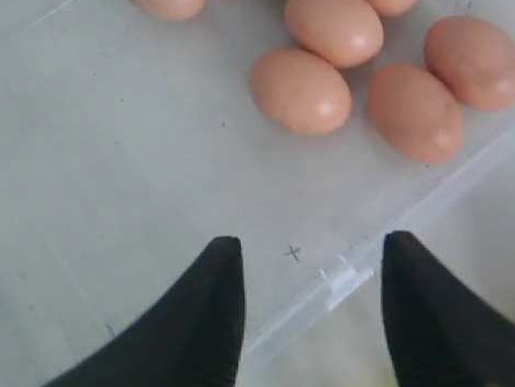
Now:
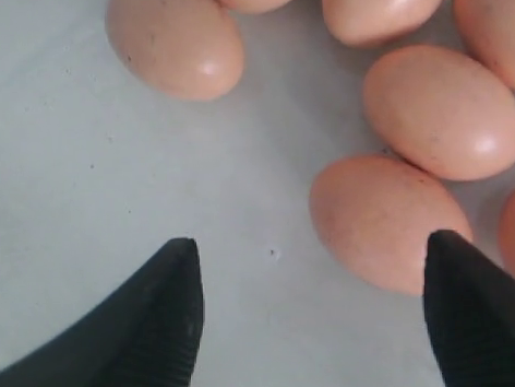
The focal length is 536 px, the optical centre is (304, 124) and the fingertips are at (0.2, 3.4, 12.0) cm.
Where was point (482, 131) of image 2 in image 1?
[357, 31]
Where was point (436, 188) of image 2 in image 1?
[330, 68]
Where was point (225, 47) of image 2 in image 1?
out of view
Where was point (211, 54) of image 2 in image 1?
out of view
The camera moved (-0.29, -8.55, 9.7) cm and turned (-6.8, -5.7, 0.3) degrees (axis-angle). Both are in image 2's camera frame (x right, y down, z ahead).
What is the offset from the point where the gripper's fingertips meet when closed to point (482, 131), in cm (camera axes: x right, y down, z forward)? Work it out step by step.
Match in image 1: (357, 31)
Lens distortion: small
Corrected for the turn = (357, 31) rotated by (6.8, 5.7, -0.3) degrees = (413, -39)
Parallax in y = -39 - 131 = -170 px
Pixels from centre = -39 - 124 = -163 px
Depth = (focal length * move down - pixels from centre * move ahead) / parallax = (536 * (-8.55) - (-163) * 9.7) / (-170) = (-4582.8 - (-1581.1)) / (-170) = -3001.7 / (-170) = 17.7 cm
Right of the camera = (x - centre x) * depth / focal length = (482 - 304) * 17.7 / 536 = 5.9 cm
Down from the camera = (y - centre y) * depth / focal length = (131 - 124) * 17.7 / 536 = 0.2 cm
Offset = (right, down, depth) - fingertips = (5.9, 0.2, 17.7) - (0.2, 3.4, 12.0) = (5.7, -3.2, 5.7) cm
Between the fingers? no
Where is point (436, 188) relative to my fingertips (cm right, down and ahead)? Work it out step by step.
Match in image 1: (330, 68)
Lens distortion: small
Corrected for the turn = (330, 68) rotated by (6.8, 5.7, -0.3) degrees = (385, 1)
Parallax in y = 1 - 188 = -187 px
Pixels from centre = 1 - 124 = -123 px
Depth = (focal length * move down - pixels from centre * move ahead) / parallax = (536 * (-8.55) - (-123) * 9.7) / (-187) = (-4582.8 - (-1193.1)) / (-187) = -3389.7 / (-187) = 18.1 cm
Right of the camera = (x - centre x) * depth / focal length = (436 - 304) * 18.1 / 536 = 4.5 cm
Down from the camera = (y - centre y) * depth / focal length = (188 - 124) * 18.1 / 536 = 2.2 cm
Offset = (right, down, depth) - fingertips = (4.5, 2.2, 18.1) - (0.2, 3.4, 12.0) = (4.3, -1.2, 6.1) cm
Between the fingers? no
